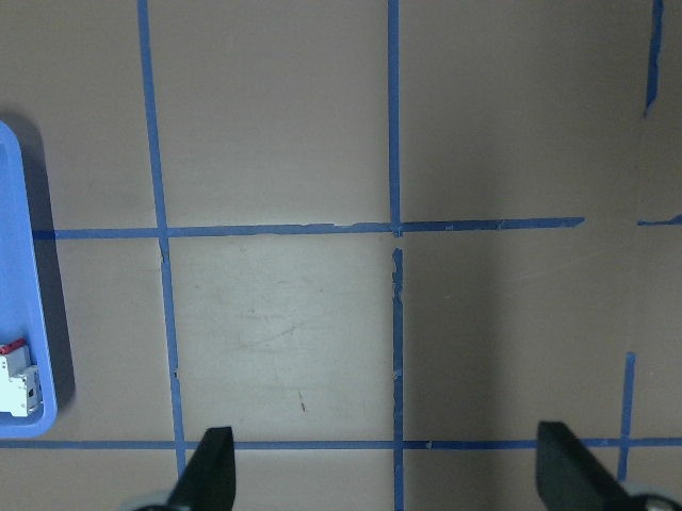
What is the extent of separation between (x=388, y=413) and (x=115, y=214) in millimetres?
355

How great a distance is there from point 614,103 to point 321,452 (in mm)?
466

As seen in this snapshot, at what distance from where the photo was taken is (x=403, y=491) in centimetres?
54.8

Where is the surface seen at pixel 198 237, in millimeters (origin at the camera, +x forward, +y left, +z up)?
(510, 150, 20)

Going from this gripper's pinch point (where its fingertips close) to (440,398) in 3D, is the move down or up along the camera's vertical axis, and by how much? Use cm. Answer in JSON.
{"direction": "down", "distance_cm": 9.3}

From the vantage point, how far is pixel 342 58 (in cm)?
47.4

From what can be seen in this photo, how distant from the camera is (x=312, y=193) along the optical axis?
1.631 feet

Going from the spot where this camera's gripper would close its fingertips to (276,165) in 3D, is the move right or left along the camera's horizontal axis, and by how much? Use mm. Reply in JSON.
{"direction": "left", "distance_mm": 80}

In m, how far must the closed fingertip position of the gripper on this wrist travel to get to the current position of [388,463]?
0.420

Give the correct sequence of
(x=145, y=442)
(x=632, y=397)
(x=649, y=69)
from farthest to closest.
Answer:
(x=145, y=442)
(x=632, y=397)
(x=649, y=69)

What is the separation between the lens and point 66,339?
0.535 meters

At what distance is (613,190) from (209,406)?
1.555 feet

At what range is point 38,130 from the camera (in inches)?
19.62

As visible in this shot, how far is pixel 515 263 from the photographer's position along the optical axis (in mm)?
500

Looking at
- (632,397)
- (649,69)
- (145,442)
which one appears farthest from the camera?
(145,442)

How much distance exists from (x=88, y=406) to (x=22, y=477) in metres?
0.126

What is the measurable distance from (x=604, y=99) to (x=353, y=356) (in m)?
0.354

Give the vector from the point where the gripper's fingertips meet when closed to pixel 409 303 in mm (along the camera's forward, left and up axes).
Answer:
(352, -56, 9)

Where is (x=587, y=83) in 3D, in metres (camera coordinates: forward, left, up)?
(0.469, -0.231, 0.165)

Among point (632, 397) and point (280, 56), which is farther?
point (632, 397)

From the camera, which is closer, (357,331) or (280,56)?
(280,56)

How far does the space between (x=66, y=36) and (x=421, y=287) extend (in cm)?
43.1

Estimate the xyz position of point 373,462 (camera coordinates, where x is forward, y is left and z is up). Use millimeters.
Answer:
(543, -32, -226)

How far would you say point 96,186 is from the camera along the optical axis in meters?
0.505

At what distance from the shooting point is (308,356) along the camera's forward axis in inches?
20.72

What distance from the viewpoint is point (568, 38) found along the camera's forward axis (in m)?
0.463

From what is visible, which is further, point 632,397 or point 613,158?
point 632,397
